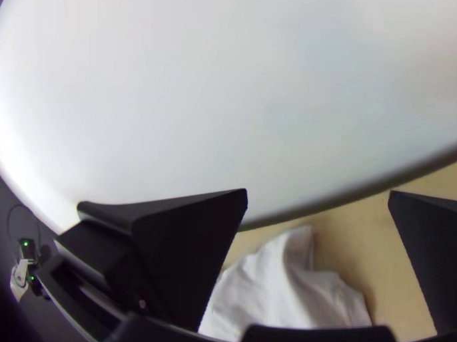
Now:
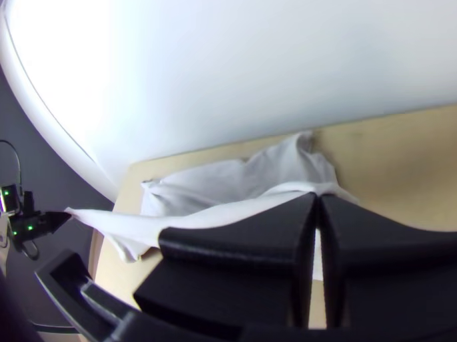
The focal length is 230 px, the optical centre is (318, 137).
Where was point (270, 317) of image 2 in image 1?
on the gripper
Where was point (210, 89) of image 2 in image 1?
[139, 175]
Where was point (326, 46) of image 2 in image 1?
[301, 64]
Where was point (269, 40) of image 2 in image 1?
[185, 80]
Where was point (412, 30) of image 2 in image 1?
out of view
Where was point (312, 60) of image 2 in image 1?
[279, 101]
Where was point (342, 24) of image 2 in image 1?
[324, 7]
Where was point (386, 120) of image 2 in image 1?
[436, 178]
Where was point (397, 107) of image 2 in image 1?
[443, 145]
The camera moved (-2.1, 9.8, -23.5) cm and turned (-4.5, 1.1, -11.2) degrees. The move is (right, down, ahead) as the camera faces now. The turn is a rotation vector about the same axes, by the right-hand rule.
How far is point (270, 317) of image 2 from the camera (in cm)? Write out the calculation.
In image 1: it moves with the camera, so can't triangulate
Depth ≈ 2.8 cm
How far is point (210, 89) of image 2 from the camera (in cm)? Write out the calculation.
In image 1: (139, 175)
Lens distortion: too large to triangulate
Depth ≈ 49.6 cm
